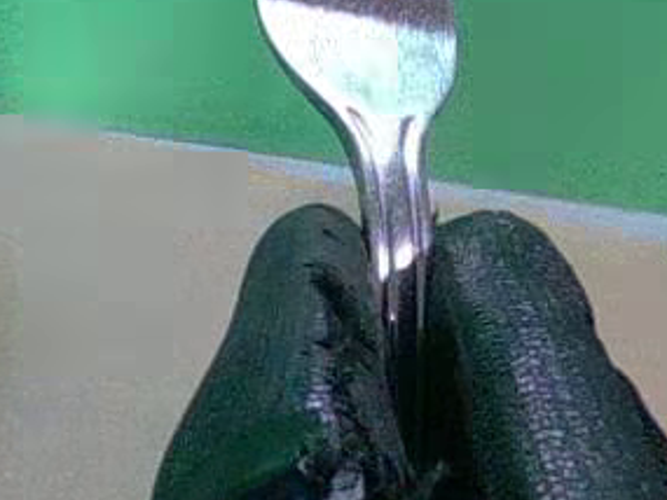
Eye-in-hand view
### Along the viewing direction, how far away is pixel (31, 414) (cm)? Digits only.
25.8

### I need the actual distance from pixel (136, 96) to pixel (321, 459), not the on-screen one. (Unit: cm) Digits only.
31.2

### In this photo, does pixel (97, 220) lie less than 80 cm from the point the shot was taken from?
yep

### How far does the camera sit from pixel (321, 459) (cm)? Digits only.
6.0

